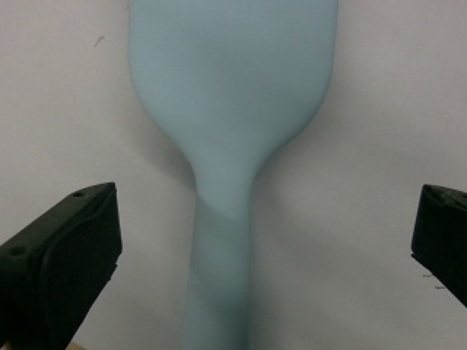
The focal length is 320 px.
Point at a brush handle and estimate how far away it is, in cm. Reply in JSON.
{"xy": [219, 279], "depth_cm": 9.8}
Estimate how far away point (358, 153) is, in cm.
14.5
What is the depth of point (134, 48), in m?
0.11
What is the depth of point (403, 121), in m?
0.14
